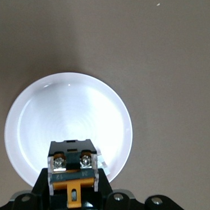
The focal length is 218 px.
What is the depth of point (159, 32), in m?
0.325
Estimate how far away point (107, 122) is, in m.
0.326
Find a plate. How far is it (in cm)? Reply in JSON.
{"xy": [70, 110], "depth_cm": 32.2}
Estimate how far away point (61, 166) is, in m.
0.134
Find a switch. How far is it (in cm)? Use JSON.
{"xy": [72, 169], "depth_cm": 13.4}
